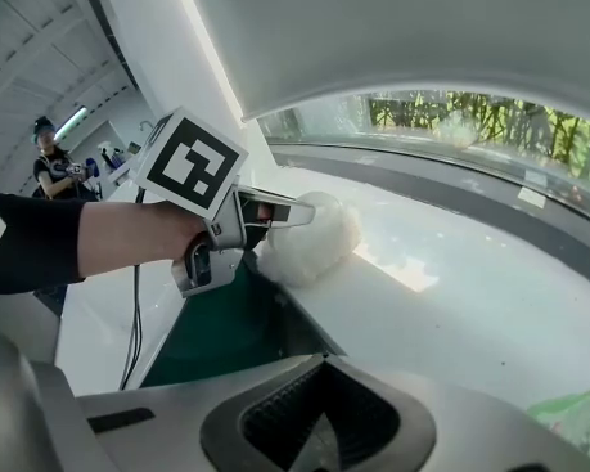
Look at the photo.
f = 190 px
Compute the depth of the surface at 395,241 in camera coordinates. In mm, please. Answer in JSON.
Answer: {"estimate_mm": 259}
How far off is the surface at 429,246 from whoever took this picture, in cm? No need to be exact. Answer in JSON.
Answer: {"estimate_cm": 23}
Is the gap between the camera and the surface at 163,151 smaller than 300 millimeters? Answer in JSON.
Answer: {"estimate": true}
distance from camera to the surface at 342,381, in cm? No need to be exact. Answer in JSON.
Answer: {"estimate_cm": 7}
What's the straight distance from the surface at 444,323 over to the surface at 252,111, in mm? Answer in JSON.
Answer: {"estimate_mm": 546}
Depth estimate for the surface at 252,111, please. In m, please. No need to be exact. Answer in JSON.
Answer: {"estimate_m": 0.44}
